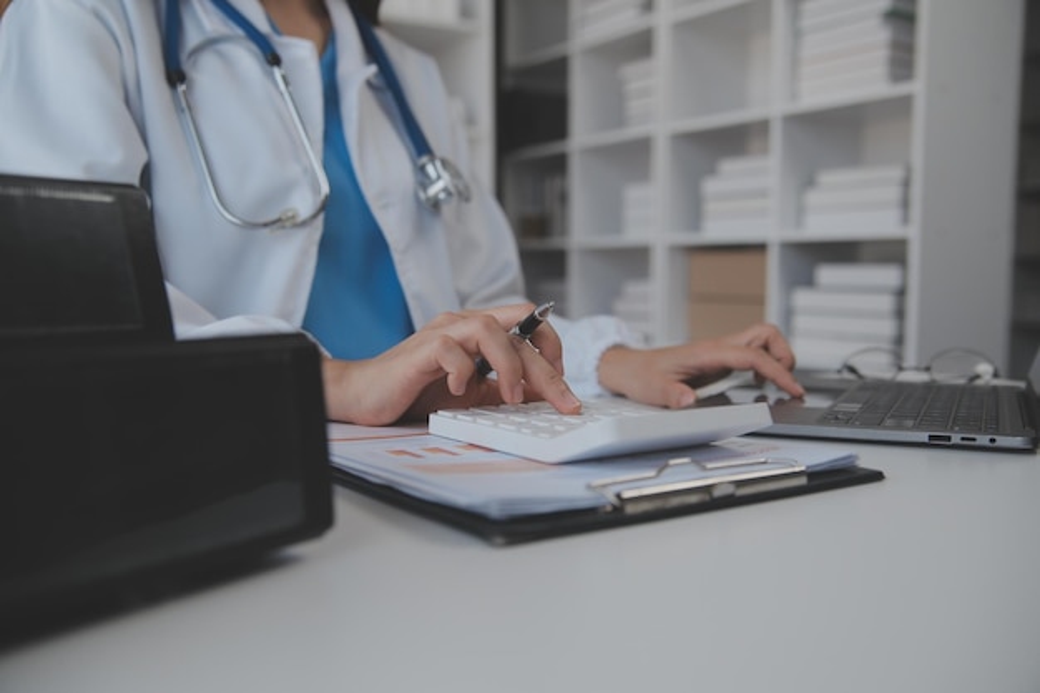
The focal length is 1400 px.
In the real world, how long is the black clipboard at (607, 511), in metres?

Around 0.276 m.

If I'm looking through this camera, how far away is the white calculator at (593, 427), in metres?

Around 0.737 m.

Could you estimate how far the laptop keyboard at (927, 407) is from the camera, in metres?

Around 1.058 m.

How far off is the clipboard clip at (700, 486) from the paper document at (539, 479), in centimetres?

Around 8.6 cm.

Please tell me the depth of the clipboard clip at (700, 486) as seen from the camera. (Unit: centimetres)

Around 73.7 cm.

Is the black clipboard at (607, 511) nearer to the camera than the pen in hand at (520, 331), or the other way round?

The black clipboard.

